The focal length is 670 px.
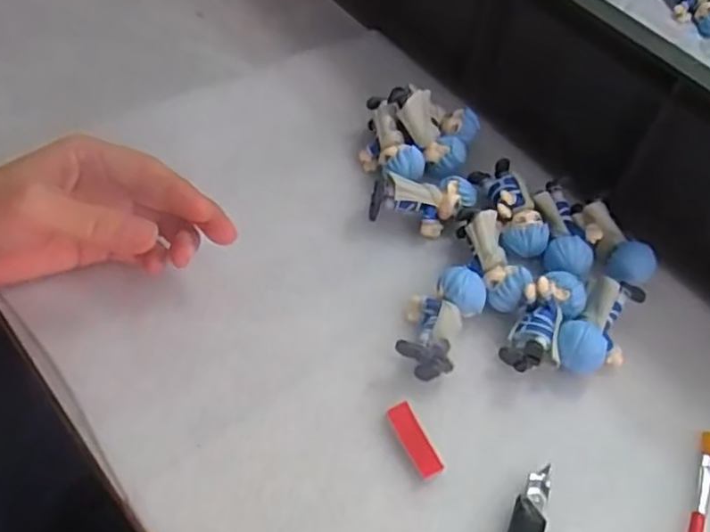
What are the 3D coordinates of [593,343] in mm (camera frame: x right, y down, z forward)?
(123, 40, 340)

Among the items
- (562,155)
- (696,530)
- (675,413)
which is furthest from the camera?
(562,155)

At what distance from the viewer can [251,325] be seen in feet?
1.183

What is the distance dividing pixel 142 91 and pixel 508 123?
249mm

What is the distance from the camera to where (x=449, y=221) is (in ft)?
1.305

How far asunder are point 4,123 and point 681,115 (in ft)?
1.329

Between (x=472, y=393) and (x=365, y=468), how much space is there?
0.066 metres

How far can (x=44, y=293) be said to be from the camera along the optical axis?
0.354 metres

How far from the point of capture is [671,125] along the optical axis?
14.17 inches

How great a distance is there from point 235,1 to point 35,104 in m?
0.170

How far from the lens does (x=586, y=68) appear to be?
0.374 meters

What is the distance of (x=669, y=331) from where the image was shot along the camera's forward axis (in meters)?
0.379

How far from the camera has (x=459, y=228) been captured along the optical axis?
39.7 cm

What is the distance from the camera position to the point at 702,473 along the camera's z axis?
0.325 meters

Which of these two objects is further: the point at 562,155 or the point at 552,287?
the point at 562,155

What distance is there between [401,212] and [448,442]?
0.136 metres

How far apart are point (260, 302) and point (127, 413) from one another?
82mm

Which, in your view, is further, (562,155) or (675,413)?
(562,155)

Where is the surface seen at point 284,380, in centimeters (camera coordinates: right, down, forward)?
(-3.4, 5.5, 34.4)

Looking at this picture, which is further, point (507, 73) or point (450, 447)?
point (507, 73)

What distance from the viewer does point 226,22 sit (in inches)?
20.08

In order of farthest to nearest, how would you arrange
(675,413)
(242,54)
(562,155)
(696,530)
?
1. (242,54)
2. (562,155)
3. (675,413)
4. (696,530)

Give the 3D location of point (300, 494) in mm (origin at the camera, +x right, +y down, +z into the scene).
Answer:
(-23, 100, 311)
